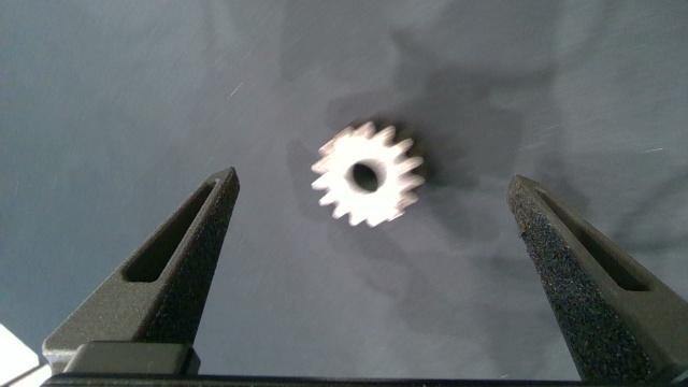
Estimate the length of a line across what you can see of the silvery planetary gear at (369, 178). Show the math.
Actual size ≈ 4.2 cm
Edge pixels: (345, 129), (390, 220)
Size in pixels = √((390 − 345)² + (220 − 129)²) = 102 px
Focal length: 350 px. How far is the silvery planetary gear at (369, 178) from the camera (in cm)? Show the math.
Distance from the camera = focal length × actual size ÷ size in pixels = 350 × 4.2 ÷ 102 = 14.4 cm
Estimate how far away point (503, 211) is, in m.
0.158
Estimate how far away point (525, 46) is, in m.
0.130
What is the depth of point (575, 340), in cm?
8.7
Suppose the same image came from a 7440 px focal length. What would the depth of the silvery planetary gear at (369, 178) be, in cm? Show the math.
Distance from the camera = focal length × actual size ÷ size in pixels = 7440 × 4.2 ÷ 102 = 306.4 cm
